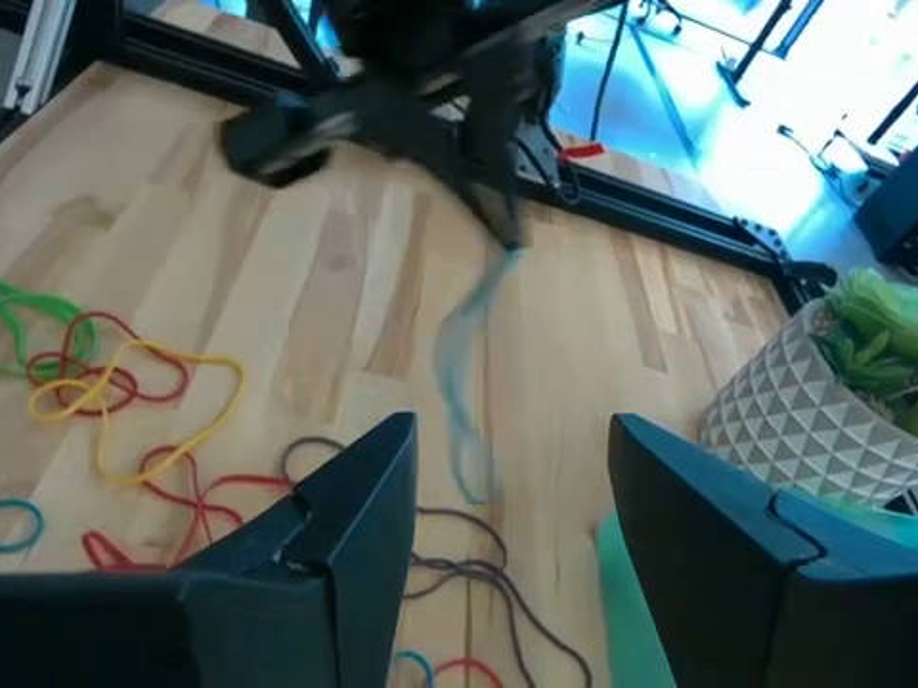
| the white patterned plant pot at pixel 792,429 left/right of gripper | Right. |
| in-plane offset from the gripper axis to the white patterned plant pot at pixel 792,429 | 20cm right and 14cm down. |
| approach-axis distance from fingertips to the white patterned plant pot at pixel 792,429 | 26cm. |
